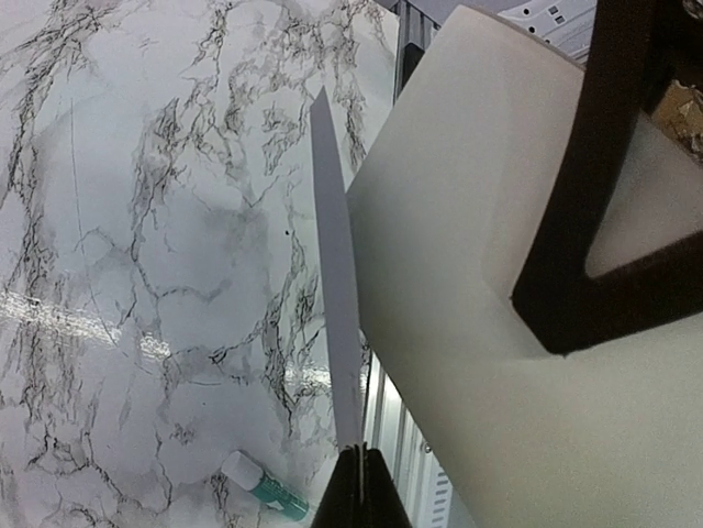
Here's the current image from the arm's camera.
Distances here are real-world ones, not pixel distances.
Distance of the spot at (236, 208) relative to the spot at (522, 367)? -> distance from the spot at (522, 367) to the spot at (236, 208) is roughly 0.245 meters
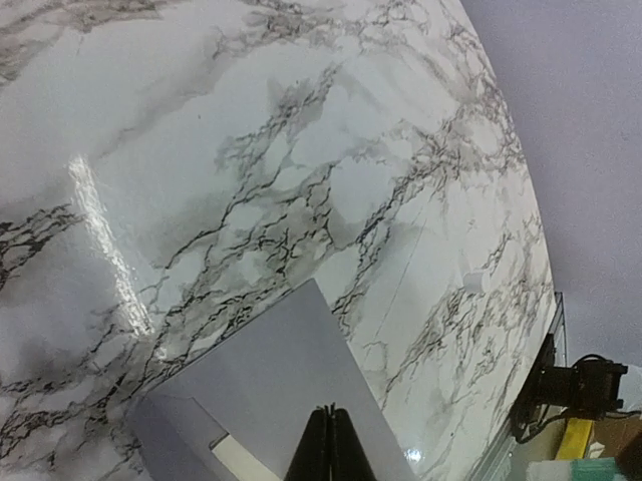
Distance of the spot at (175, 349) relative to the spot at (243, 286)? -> distance from the spot at (243, 286) to the spot at (175, 349) is roughly 0.048 meters
